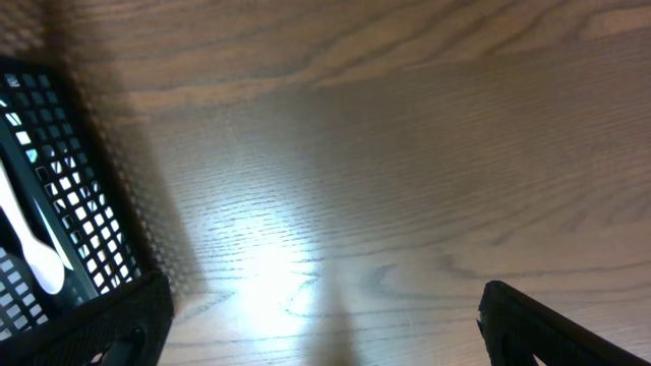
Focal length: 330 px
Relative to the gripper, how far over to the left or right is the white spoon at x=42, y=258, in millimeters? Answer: left 257mm
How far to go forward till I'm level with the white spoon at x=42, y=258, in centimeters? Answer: 16.8cm
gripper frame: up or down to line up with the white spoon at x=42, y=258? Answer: down
